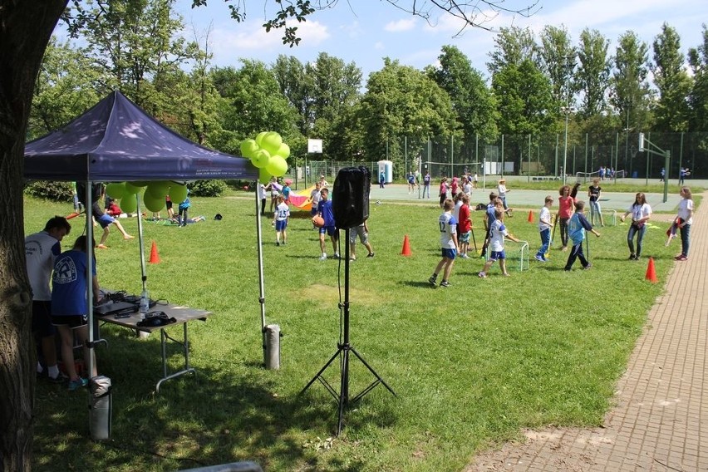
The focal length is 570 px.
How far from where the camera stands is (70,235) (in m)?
17.3

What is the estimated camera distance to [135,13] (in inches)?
282

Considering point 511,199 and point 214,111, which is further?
point 214,111

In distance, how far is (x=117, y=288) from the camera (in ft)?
34.8

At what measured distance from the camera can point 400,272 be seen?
12.0 metres

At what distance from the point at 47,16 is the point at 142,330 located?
10.8 ft

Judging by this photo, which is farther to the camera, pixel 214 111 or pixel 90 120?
pixel 214 111

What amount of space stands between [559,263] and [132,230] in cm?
1316

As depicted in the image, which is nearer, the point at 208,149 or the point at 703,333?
the point at 208,149

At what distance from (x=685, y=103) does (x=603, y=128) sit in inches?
609

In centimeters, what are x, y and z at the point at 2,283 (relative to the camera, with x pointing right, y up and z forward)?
(-187, -25, 302)

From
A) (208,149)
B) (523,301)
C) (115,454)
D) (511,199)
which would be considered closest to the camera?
(115,454)

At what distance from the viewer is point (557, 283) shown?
36.0ft

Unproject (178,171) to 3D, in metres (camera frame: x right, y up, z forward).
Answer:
(-1.70, 0.62, 5.49)

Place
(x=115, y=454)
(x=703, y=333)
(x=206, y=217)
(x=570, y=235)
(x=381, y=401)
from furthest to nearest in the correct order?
1. (x=206, y=217)
2. (x=570, y=235)
3. (x=703, y=333)
4. (x=381, y=401)
5. (x=115, y=454)

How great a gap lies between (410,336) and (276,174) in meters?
2.95

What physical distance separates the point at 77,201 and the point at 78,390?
1860cm

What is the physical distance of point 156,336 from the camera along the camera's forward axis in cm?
788

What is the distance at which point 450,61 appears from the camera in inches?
2648

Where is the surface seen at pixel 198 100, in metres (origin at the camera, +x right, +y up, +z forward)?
(-10.80, 9.36, 39.34)

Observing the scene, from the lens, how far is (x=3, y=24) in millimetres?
2865

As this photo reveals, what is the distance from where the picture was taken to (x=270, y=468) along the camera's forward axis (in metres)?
4.43

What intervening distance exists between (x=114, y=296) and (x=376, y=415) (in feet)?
11.3
